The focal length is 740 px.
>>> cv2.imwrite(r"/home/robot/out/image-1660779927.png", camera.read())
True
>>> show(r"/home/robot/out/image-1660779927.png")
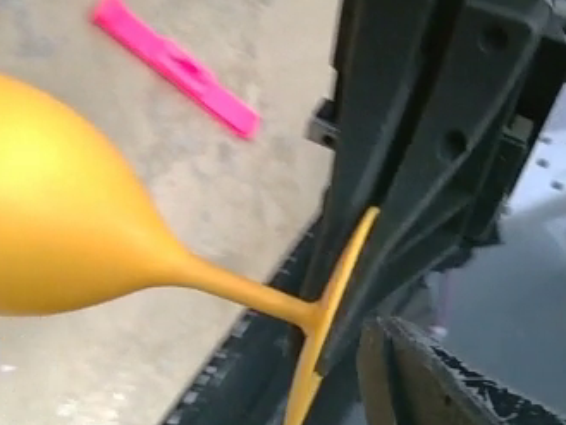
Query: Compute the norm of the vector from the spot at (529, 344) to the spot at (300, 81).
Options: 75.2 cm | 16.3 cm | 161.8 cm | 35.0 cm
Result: 35.0 cm
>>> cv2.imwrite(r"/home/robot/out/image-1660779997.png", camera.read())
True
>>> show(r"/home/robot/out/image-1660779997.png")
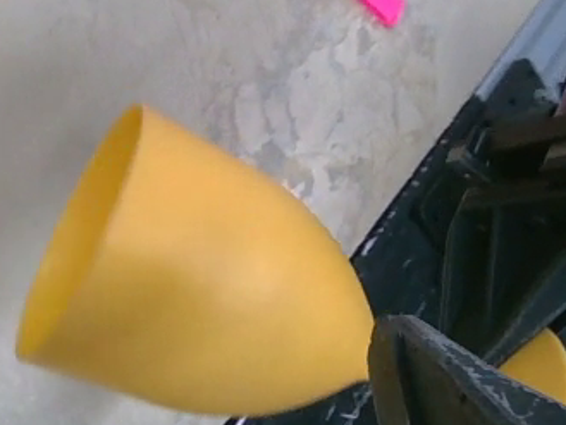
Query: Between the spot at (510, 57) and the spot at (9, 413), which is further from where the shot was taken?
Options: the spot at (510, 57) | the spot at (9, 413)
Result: the spot at (510, 57)
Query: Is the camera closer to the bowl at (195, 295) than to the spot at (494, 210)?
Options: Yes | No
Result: Yes
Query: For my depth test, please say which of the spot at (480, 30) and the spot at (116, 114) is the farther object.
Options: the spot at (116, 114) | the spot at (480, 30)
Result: the spot at (480, 30)
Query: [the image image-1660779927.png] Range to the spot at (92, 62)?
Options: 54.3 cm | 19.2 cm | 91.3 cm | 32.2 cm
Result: 54.3 cm
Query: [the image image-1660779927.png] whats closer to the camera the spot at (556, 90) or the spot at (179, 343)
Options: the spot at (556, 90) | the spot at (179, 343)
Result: the spot at (556, 90)
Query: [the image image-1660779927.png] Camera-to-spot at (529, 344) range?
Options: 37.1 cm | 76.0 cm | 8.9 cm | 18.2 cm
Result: 76.0 cm
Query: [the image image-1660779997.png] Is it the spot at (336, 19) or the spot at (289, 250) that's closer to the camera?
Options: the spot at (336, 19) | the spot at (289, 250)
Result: the spot at (289, 250)
